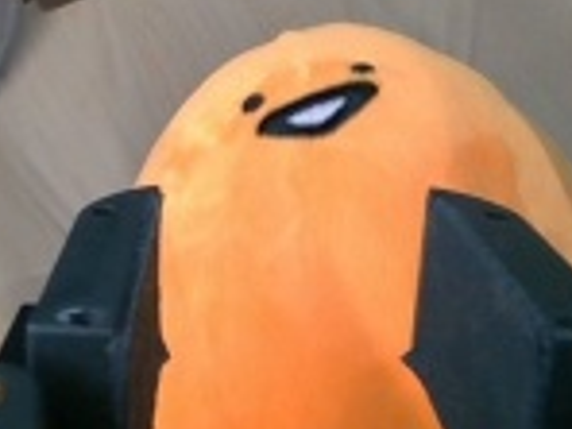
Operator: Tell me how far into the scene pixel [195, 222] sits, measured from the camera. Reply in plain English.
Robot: 186 mm or so.
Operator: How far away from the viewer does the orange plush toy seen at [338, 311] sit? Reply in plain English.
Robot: 163 mm or so.
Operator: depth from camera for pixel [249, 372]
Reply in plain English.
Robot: Pixel [249, 372] sits about 165 mm away.
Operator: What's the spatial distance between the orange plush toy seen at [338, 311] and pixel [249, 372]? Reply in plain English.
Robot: Best guess: 21 mm.
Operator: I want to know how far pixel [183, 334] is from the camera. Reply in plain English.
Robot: Maybe 175 mm.
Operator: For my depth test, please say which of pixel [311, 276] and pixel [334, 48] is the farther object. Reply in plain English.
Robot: I'd go with pixel [334, 48].
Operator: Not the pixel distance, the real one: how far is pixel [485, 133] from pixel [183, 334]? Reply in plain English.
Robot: It's about 78 mm.
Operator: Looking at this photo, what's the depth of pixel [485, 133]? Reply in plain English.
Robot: 187 mm from the camera.
